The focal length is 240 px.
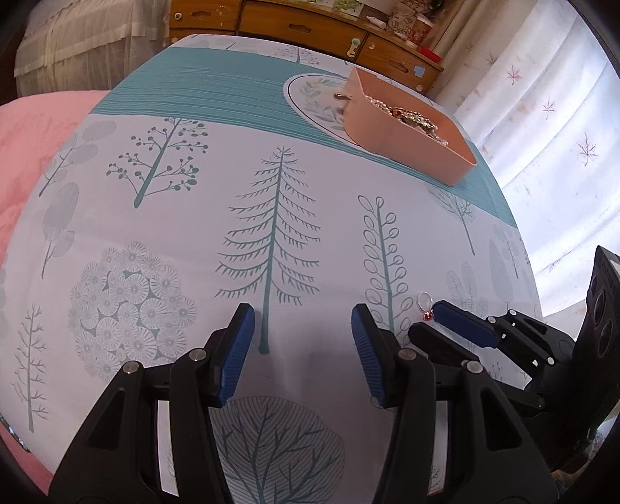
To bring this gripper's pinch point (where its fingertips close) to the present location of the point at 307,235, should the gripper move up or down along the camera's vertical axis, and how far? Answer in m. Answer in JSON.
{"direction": "up", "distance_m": 0.040}

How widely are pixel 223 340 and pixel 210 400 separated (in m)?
0.03

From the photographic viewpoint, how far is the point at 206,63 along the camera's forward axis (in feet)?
0.82

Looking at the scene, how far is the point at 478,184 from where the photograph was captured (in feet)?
1.01

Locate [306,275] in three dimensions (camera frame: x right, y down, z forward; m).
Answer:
(0.002, 0.020, 0.149)

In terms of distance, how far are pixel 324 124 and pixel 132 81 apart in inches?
10.49

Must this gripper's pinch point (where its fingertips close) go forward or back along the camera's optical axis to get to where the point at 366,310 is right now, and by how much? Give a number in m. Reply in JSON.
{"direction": "back", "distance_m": 0.021}

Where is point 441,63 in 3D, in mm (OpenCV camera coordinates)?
(607, -794, 691)

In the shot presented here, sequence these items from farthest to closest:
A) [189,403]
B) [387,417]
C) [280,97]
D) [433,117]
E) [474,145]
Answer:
1. [474,145]
2. [433,117]
3. [280,97]
4. [387,417]
5. [189,403]

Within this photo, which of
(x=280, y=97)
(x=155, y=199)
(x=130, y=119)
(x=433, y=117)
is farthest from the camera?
(x=433, y=117)

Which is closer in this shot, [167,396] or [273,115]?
[167,396]

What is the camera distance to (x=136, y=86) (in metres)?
0.20

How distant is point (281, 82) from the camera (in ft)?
0.86

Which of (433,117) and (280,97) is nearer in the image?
(280,97)

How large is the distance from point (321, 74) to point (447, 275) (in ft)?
1.13

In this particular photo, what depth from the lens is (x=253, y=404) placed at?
105 millimetres

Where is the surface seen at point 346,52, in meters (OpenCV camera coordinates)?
(0.167, -0.756, 0.706)

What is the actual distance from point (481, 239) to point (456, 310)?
15.3cm

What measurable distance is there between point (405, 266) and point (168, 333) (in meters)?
0.17

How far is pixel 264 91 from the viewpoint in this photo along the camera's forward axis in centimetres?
24.1

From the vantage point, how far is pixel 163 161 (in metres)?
0.16

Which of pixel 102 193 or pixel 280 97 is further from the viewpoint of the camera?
pixel 280 97

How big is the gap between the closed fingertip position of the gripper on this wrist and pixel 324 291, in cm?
2.2

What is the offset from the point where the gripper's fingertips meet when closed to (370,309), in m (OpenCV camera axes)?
(0.045, 0.009, 0.021)

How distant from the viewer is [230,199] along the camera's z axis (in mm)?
159

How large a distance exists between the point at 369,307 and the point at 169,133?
21.7 cm

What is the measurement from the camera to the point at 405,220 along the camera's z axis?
20.2 centimetres
